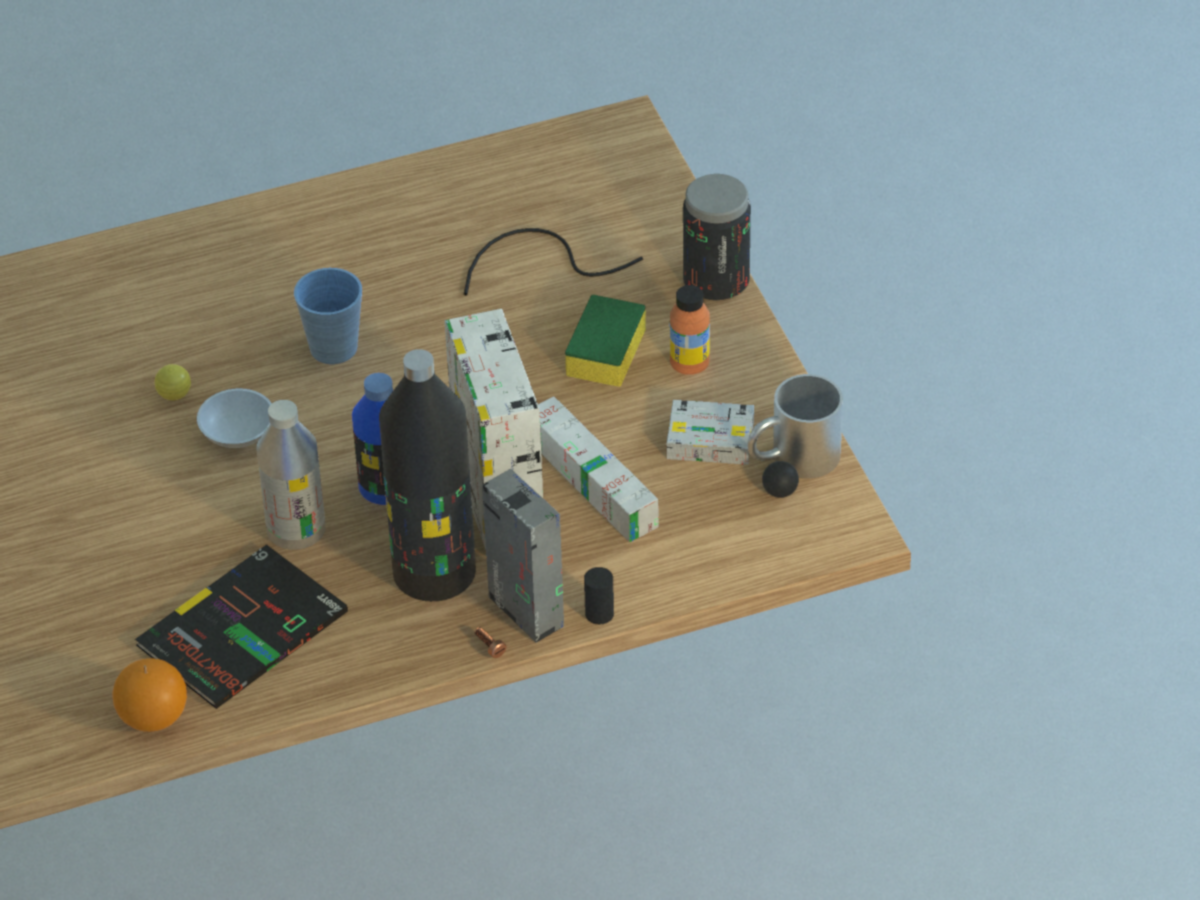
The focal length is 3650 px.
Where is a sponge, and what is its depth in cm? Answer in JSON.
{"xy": [605, 340], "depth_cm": 403.7}
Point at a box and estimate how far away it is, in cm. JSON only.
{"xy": [523, 555], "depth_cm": 370.0}
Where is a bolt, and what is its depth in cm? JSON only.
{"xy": [491, 643], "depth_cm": 376.2}
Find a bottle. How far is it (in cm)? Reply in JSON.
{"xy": [689, 331], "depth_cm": 400.3}
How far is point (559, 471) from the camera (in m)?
3.95
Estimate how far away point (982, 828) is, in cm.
452.0
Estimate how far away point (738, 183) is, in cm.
407.1
